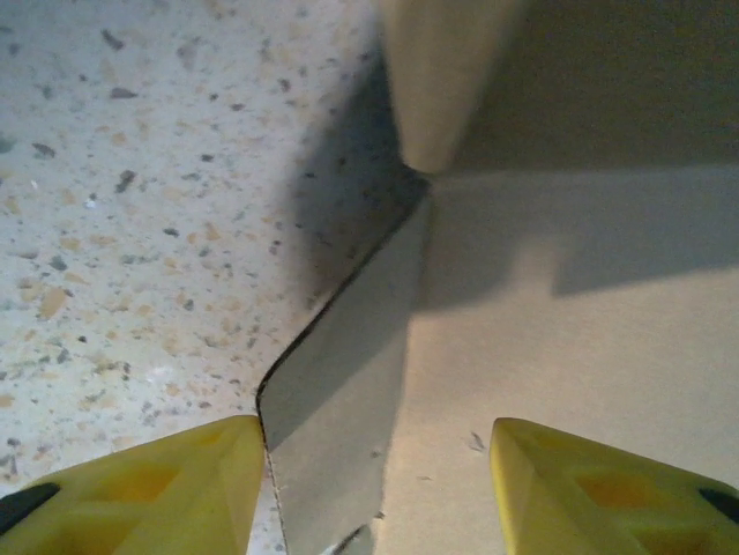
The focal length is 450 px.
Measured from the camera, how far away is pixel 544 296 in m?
0.13

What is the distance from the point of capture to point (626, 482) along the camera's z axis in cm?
6.9

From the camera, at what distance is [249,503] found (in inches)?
3.38

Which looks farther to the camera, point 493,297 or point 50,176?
point 493,297

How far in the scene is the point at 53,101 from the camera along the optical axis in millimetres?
66

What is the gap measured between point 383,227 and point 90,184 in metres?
0.07

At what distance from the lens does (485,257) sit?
121mm

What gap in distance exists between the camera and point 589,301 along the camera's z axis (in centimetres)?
13.0

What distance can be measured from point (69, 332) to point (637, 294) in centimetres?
14.1

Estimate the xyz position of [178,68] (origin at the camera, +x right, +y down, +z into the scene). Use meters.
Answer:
(-0.032, -0.035, 0.076)

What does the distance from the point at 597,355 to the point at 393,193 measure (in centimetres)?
8.3

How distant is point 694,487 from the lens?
0.206 ft

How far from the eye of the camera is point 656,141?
10.7 centimetres

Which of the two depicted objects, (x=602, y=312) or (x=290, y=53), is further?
(x=602, y=312)

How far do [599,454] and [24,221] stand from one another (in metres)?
0.10

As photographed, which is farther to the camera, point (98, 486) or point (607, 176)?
point (607, 176)

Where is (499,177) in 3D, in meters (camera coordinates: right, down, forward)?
(0.032, -0.024, 0.110)

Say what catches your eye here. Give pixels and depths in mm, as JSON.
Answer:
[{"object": "table", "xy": [139, 172], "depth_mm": 78}]
